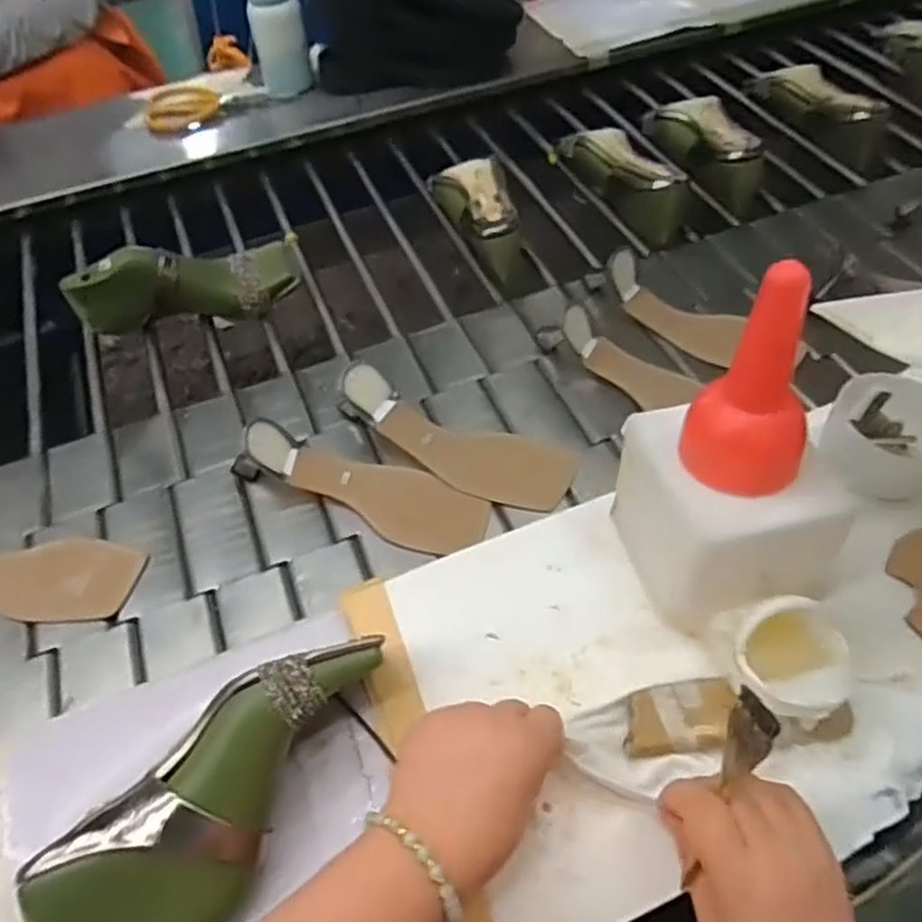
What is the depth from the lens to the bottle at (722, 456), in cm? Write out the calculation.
Edge pixels: (776, 261), (776, 597)
Real size parallel to the image plane ≈ 20.8 cm
Apparent size = 597 - 261 = 336 px
Focal length ≈ 710 px
Depth = focal length × real size / apparent size = 710 × 20.8 / 336 = 44.0 cm
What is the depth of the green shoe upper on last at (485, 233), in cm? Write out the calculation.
Edge pixels: (457, 163), (520, 291)
Real size parallel to the image plane ≈ 16.9 cm
Apparent size = √((520 - 457)² + (291 - 163)²) = 143 px
Depth = focal length × real size / apparent size = 710 × 16.9 / 143 = 83.9 cm
